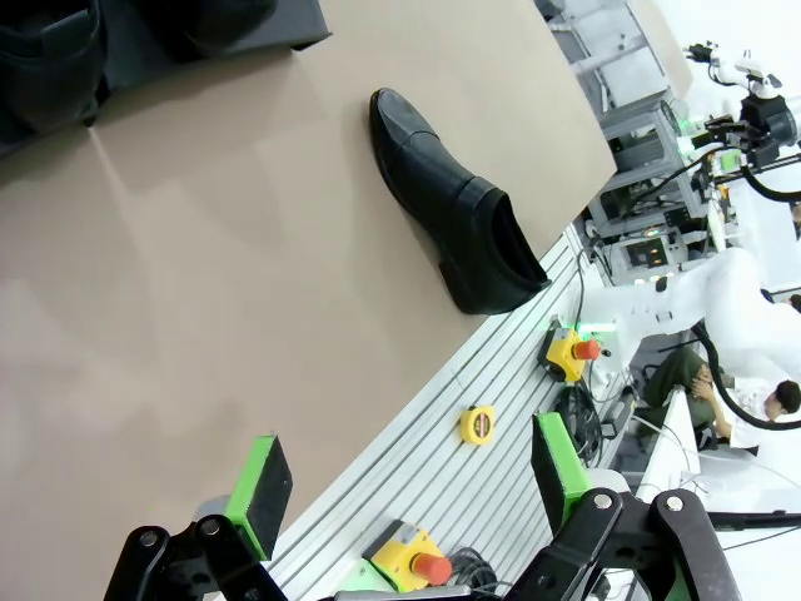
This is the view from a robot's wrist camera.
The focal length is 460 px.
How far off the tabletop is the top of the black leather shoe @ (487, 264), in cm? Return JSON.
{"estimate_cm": 9}
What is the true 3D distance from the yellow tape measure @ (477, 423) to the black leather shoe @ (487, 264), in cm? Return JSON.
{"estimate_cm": 32}
